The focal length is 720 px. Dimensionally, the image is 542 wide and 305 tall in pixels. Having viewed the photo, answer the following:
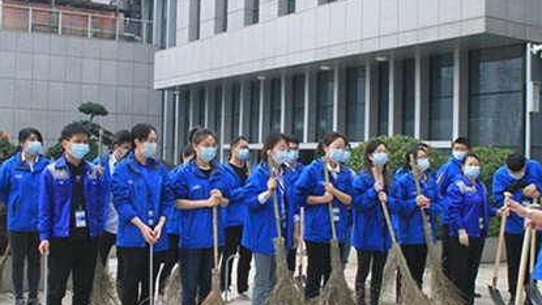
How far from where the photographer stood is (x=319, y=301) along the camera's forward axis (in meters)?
6.54

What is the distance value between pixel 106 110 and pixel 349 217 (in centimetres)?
1757

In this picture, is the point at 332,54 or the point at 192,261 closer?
the point at 192,261

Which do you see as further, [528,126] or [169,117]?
[169,117]

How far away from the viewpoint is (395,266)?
8.02 meters

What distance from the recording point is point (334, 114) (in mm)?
19226

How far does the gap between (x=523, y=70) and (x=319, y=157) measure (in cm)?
892

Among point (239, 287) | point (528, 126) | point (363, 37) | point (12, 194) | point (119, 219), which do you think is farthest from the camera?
point (363, 37)

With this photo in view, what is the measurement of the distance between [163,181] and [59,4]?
21.3 meters

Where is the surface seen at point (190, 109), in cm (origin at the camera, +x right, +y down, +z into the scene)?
(-293, -156, 2593)

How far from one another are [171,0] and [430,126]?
42.7 ft

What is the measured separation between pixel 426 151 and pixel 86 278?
4.11 metres

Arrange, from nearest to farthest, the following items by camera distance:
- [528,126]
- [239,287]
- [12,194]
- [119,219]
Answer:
[119,219], [12,194], [239,287], [528,126]

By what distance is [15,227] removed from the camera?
7119 mm

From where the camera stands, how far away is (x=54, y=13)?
24.6 meters

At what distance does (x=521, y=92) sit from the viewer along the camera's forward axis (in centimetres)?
1522

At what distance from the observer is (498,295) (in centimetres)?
792

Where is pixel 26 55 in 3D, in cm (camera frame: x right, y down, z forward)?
(-831, -329, 2416)

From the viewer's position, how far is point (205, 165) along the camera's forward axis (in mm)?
6325

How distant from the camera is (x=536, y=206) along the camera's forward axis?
5535 mm

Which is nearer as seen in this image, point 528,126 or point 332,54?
point 528,126

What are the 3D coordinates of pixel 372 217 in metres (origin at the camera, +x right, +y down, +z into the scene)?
(1.01, 0.65, 7.19)

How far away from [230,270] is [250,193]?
2418mm
